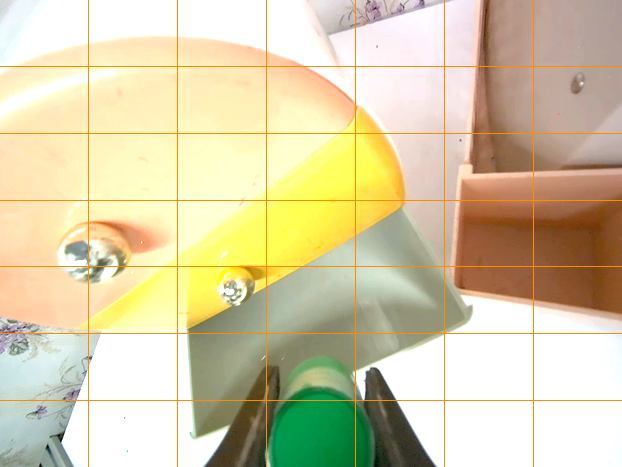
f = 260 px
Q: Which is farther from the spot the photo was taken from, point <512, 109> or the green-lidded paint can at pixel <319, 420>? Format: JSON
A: {"answer": "point <512, 109>"}
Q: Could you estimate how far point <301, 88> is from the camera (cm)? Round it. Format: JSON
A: {"answer_cm": 8}
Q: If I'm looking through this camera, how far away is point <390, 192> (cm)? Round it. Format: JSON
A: {"answer_cm": 13}
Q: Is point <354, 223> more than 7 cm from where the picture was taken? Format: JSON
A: {"answer": true}
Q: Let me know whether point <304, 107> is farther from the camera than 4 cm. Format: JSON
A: {"answer": true}
